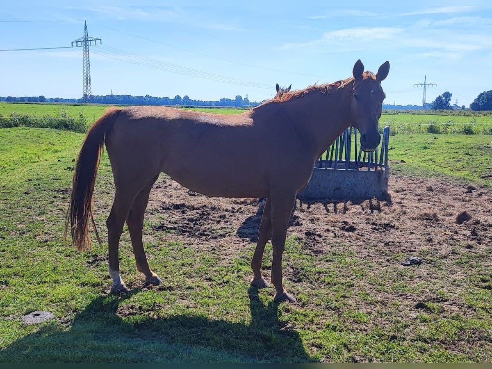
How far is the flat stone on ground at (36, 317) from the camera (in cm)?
362.7
